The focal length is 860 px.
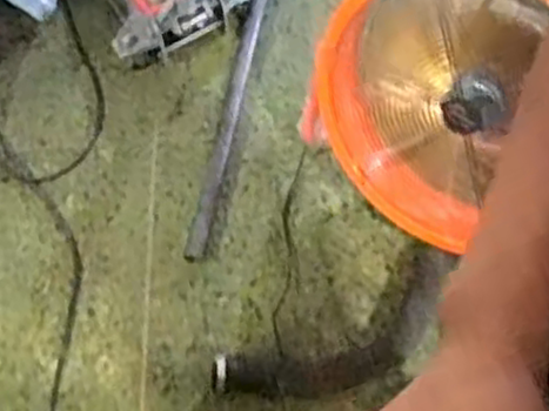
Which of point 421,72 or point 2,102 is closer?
point 421,72

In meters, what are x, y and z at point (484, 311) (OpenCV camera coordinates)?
(0.103, 0.051, 0.435)

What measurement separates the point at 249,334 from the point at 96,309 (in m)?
0.281

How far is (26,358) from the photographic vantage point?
5.089 feet

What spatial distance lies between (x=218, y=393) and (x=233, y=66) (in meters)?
0.696

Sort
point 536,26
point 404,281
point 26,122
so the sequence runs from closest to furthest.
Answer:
point 536,26
point 404,281
point 26,122

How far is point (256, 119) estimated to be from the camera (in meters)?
1.770

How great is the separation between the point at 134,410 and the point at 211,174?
470mm

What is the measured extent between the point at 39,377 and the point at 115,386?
0.471 ft

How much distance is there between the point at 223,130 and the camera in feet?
5.744

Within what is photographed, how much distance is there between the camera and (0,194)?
1.673 meters

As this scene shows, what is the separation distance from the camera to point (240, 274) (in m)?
1.602

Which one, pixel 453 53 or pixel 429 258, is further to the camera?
pixel 429 258

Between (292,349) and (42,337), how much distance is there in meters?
0.449

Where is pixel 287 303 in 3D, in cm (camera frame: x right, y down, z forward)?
(2.2, 17.2, 156.8)

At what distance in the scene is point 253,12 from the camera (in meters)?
1.877

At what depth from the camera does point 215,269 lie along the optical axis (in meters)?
1.601

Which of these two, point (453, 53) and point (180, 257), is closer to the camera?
point (453, 53)

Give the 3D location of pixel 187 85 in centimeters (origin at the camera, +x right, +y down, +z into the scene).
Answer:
(-18.5, -25.6, 180.4)

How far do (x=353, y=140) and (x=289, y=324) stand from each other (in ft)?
1.122

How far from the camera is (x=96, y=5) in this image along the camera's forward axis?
1.809 m

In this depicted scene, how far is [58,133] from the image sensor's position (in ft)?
5.736

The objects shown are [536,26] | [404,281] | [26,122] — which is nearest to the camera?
[536,26]
